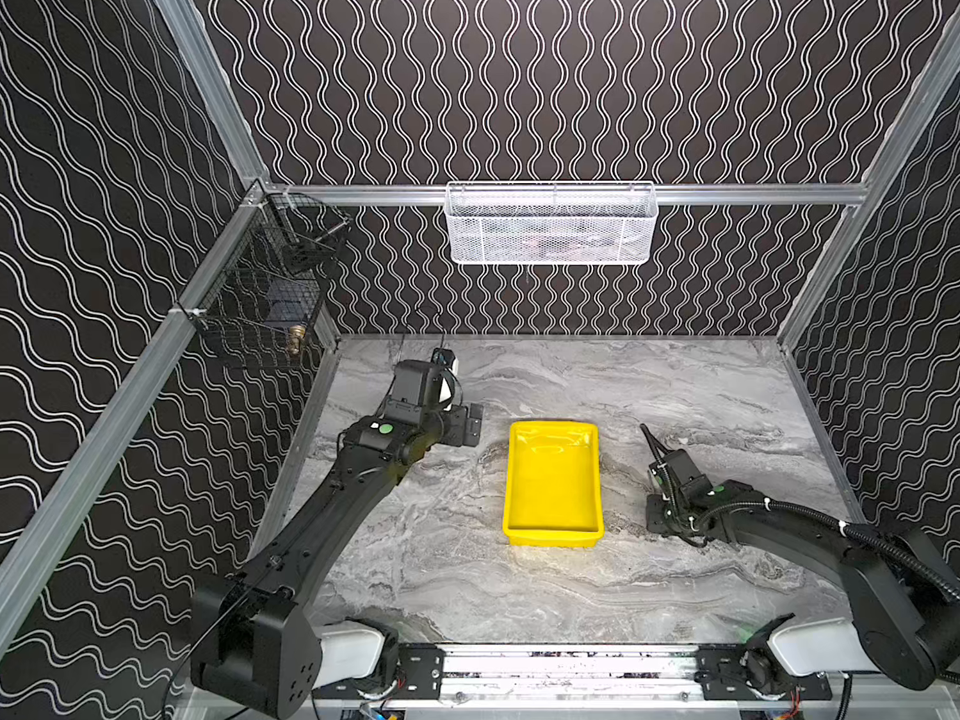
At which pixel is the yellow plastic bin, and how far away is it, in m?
(554, 497), 0.930 m
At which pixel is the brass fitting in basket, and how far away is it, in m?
(296, 331), 0.829 m
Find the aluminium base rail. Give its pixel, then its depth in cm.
(638, 673), 77.2 cm
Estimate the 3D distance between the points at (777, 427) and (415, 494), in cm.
79.6
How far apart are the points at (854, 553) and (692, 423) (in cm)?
61.1
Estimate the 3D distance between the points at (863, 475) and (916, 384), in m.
0.24
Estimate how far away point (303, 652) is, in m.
0.43
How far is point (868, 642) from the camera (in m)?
0.47
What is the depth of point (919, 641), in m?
0.43
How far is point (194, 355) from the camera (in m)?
0.76
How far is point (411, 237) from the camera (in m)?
1.06
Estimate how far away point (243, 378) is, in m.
0.91
